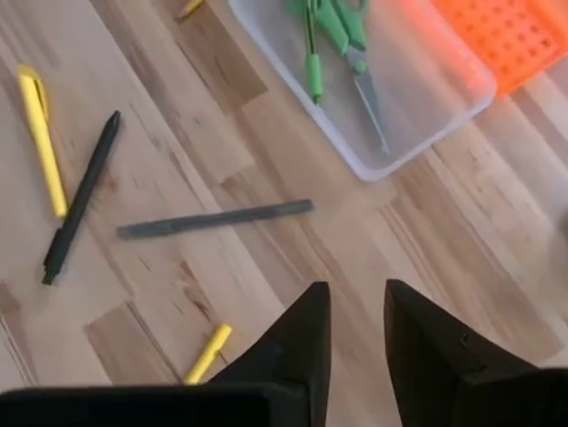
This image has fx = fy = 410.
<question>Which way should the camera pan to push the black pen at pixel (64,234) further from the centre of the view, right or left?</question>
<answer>right</answer>
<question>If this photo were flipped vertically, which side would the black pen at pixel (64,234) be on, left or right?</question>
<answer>left</answer>
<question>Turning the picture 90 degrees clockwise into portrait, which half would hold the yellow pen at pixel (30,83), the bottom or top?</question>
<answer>top</answer>
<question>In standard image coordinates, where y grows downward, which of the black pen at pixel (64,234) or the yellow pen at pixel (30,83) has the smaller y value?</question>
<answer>the yellow pen</answer>
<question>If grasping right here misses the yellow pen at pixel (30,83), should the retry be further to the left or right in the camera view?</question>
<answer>left</answer>
